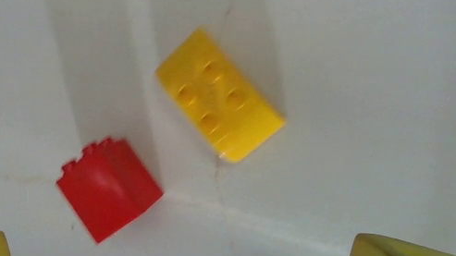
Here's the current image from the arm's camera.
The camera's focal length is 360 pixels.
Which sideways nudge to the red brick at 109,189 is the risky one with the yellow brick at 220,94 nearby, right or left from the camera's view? right
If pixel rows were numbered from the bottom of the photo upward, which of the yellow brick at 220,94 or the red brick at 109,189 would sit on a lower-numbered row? the red brick
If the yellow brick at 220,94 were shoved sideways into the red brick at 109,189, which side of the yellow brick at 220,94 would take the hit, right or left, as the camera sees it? left
